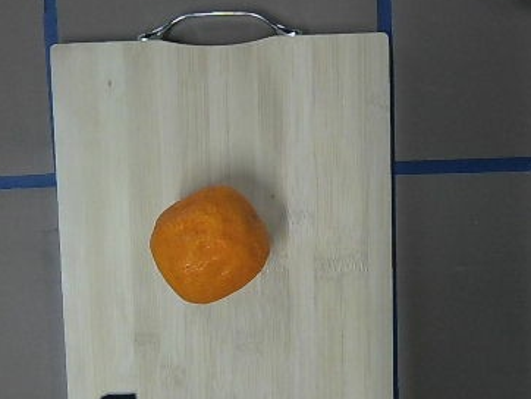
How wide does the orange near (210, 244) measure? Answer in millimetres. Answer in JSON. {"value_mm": 73}
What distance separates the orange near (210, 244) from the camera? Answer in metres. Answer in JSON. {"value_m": 0.423}
